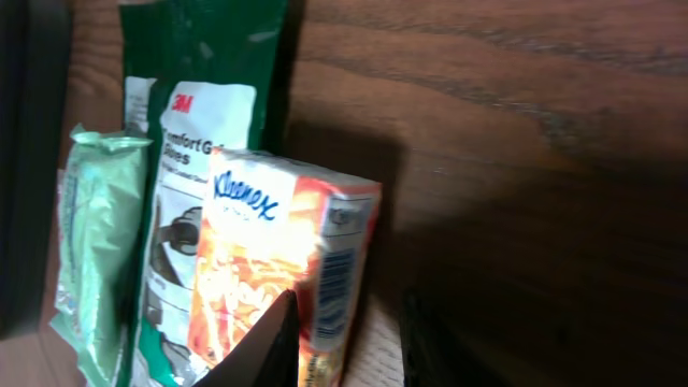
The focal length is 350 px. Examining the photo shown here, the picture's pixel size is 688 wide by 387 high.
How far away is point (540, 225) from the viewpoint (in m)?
0.079

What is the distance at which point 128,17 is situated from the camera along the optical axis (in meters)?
0.202

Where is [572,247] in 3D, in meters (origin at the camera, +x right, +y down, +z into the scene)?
(0.050, 0.012, 0.075)

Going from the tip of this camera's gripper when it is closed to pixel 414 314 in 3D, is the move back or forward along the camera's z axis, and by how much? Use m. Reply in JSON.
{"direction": "back", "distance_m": 0.019}

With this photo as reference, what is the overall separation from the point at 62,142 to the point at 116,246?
0.670 feet

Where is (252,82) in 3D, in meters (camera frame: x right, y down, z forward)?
(-0.032, -0.040, 0.126)

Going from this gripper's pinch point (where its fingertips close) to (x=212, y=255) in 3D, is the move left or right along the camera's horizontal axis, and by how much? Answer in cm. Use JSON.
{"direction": "left", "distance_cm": 3.9}

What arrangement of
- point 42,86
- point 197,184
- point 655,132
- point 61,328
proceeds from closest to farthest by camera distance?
point 655,132, point 197,184, point 61,328, point 42,86

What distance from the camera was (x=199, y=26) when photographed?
15.4cm

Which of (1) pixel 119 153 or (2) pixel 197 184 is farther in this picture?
(1) pixel 119 153

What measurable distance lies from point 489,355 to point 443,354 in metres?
0.033

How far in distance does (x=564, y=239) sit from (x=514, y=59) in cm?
4.4

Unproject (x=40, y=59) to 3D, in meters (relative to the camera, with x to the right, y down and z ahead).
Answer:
(-0.244, -0.107, 0.280)

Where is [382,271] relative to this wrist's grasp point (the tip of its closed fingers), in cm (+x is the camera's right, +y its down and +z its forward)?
(1.2, -1.1, 1.0)

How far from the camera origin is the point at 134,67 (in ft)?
0.643

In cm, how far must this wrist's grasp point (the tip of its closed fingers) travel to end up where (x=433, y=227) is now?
3.6

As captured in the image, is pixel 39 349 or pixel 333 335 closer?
pixel 333 335

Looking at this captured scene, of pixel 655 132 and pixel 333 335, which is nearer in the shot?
pixel 655 132

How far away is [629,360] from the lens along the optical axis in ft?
0.227

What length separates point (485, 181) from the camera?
0.287 feet

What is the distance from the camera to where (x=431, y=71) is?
0.319 ft

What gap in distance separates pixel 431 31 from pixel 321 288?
76 mm

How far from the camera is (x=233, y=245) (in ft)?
0.322

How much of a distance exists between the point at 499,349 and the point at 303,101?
3.85 inches

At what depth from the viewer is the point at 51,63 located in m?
0.287

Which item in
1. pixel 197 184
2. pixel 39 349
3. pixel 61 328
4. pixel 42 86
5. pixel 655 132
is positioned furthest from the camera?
pixel 39 349

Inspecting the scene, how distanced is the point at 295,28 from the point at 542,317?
121 mm
